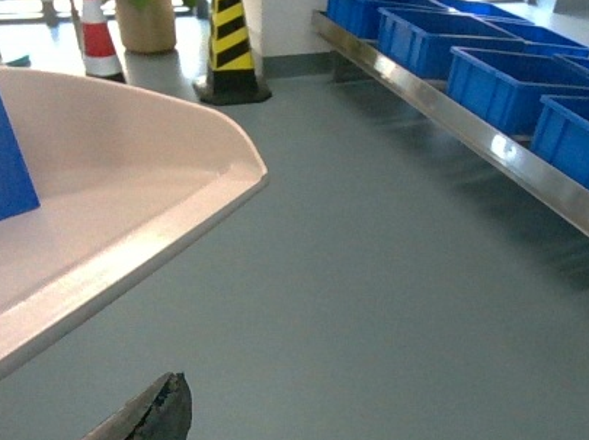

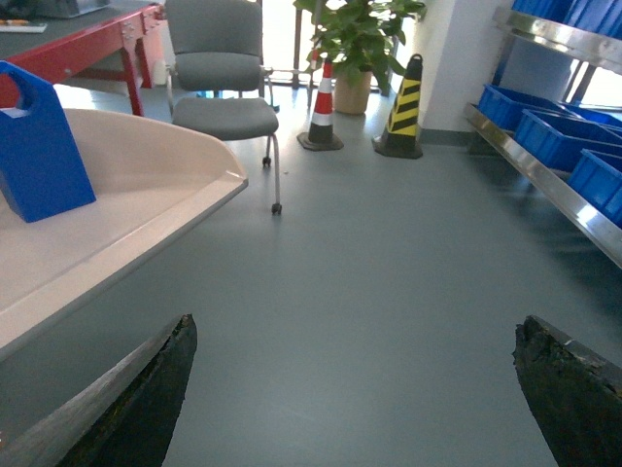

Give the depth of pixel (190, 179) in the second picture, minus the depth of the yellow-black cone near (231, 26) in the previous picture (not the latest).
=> -229.0 centimeters
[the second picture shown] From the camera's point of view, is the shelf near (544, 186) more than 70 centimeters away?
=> yes
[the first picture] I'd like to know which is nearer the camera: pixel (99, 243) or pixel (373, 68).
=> pixel (99, 243)
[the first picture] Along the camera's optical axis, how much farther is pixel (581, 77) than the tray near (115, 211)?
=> 167.2 centimeters
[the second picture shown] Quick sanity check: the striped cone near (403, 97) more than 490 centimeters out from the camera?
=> no
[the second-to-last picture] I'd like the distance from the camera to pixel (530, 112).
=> 167.9 centimeters
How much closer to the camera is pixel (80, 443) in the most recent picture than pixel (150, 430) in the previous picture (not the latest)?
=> 2.3 centimeters
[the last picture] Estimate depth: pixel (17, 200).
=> 24.3 centimeters
